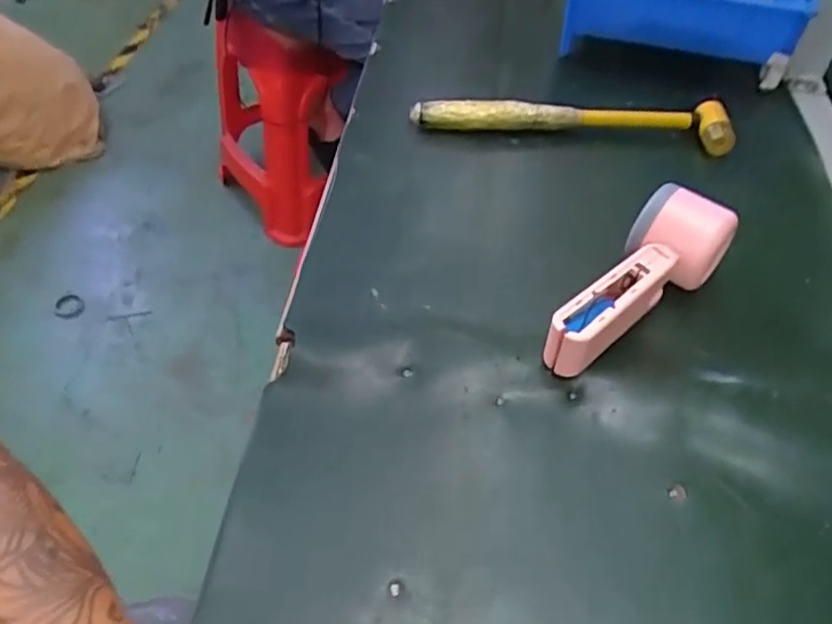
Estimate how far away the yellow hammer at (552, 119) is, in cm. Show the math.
Edges: (415, 124), (732, 124)
Real size across the line of sight ≈ 27.1 cm
Apparent size = 732 - 415 = 317 px
Focal length ≈ 690 px
Distance = focal length × real size / apparent size = 690 × 27.1 / 317 = 59.0 cm
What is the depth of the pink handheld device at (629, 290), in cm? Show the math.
Edges: (710, 199), (562, 377)
Real size across the line of sight ≈ 14.7 cm
Apparent size = √((710 - 562)² + (377 - 199)²) = 231 px
Distance = focal length × real size / apparent size = 690 × 14.7 / 231 = 43.9 cm
